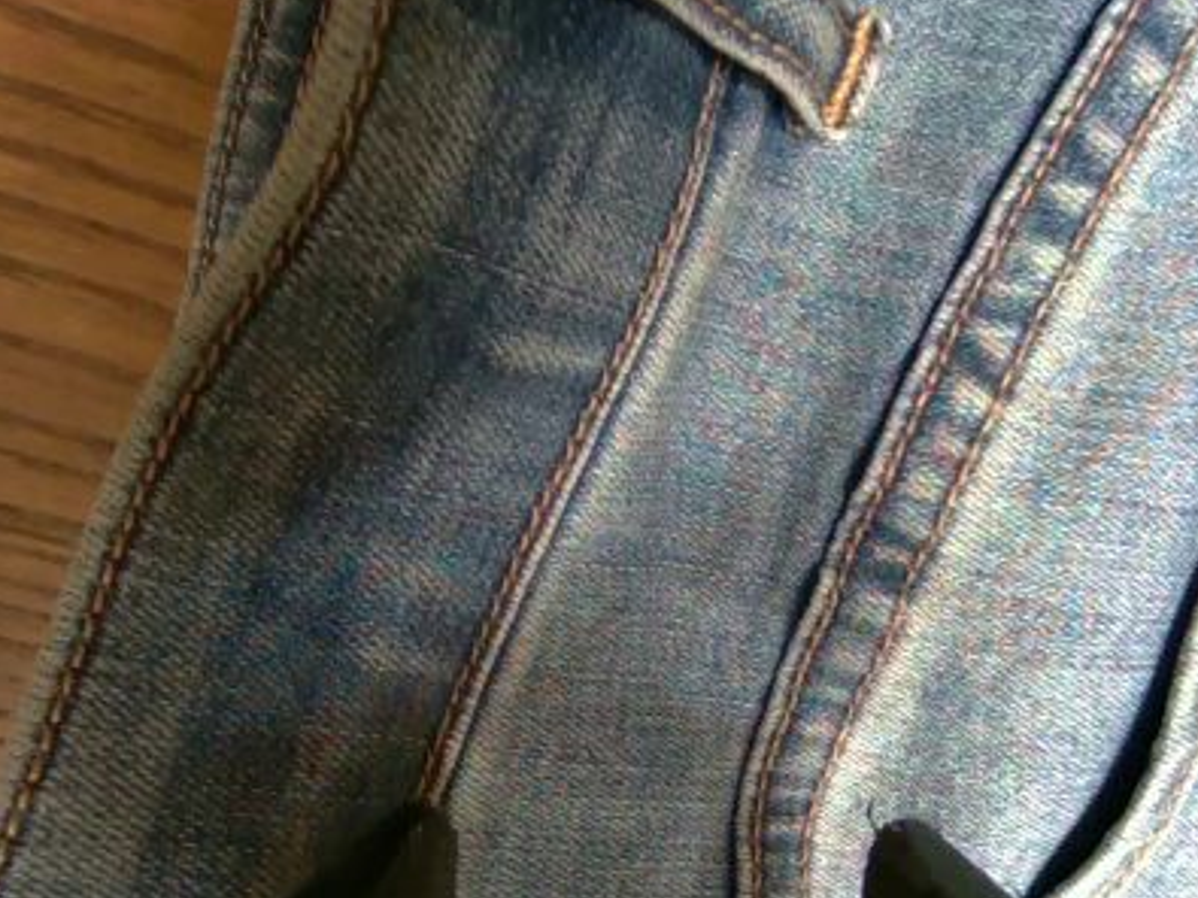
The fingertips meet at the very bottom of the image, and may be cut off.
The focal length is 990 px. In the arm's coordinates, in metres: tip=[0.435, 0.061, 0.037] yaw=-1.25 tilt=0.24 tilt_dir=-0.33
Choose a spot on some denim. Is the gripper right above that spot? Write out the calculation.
Denim: at (890, 395)
Going straight down, the gripper lands at: (634, 747)
Gap right in the image: about 0.028 m
Gap up in the image: about 0.040 m
Image right, in the arm's axes = (cos(yaw), sin(yaw)) = (cos(-1.25), sin(-1.25)) = (0.315, -0.949)
Image up, in the arm's axes = (-sin(yaw), cos(yaw)) = (0.949, 0.315)
Move = gap right * image right + gap up * image up = 0.028 * (0.315, -0.949) + 0.040 * (0.949, 0.315) = (0.047, -0.014) m
Target = tip + move = (0.435, 0.061) + (0.047, -0.014) = (0.482, 0.047) m
Distance to move = sqrt(0.047^2 + (-0.014)^2) = 0.049 m
Lined up (within 0.02 m)? 0.049 >= 0.02, so no
